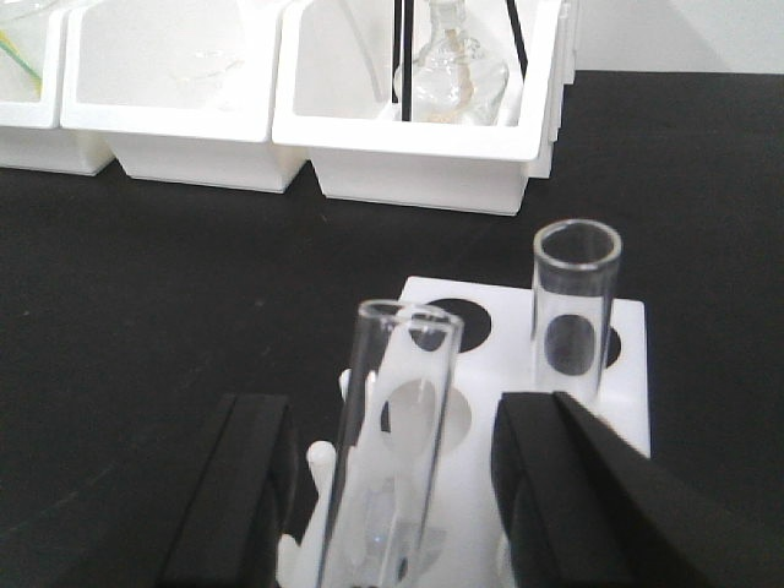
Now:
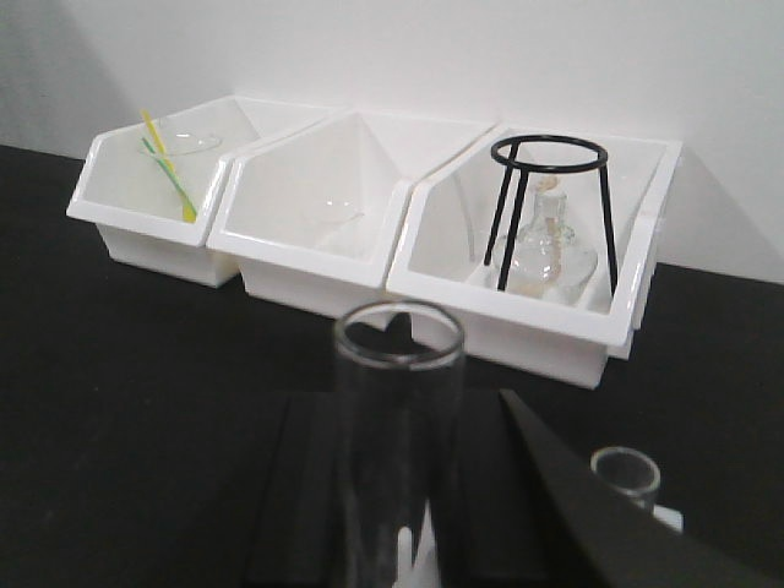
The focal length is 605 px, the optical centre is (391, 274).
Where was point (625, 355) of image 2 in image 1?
[545, 173]
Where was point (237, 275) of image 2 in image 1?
[111, 156]
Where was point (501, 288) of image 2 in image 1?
[405, 120]
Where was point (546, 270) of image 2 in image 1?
[455, 92]
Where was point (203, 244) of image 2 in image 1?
[58, 124]
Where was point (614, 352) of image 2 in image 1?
[533, 171]
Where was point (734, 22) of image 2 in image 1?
out of view
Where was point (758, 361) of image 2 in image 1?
[686, 156]
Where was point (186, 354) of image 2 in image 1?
[66, 253]
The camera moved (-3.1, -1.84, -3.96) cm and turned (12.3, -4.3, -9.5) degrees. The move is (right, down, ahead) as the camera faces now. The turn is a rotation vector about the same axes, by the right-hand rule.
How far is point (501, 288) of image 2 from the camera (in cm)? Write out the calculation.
Match in image 1: (405, 120)
Lens distortion: small
With the camera's turn undone = (405, 120) rotated by (-12.3, 4.3, 9.5) degrees = (464, 260)
Shift in x = 464 - 501 = -37 px
Pixels from centre = 464 - 391 = 73 px
Depth = (focal length · move right - pixels from centre · move ahead) / shift = (605 · (-3.1) - 73 · (-3.96)) / (-37) = (-1875.5 - (-289.08)) / (-37) = -1586.42 / (-37) = 42.9 cm
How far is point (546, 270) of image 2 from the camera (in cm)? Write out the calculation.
Match in image 1: (455, 92)
Lens distortion: small
With the camera's turn undone = (455, 92) rotated by (-12.3, 4.3, 9.5) degrees = (516, 241)
Shift in x = 516 - 546 = -30 px
Pixels from centre = 516 - 391 = 125 px
Depth = (focal length · move right - pixels from centre · move ahead) / shift = (605 · (-3.1) - 125 · (-3.96)) / (-30) = (-1875.5 - (-495)) / (-30) = -1380.5 / (-30) = 46.0 cm
